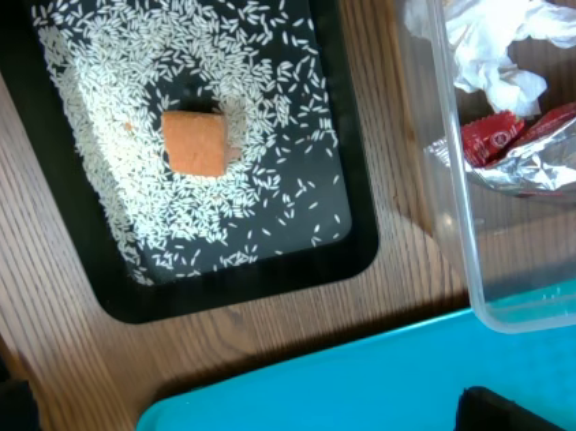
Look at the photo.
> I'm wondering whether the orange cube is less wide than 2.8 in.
yes
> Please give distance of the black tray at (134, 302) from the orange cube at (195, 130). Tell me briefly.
roughly 5.1 in
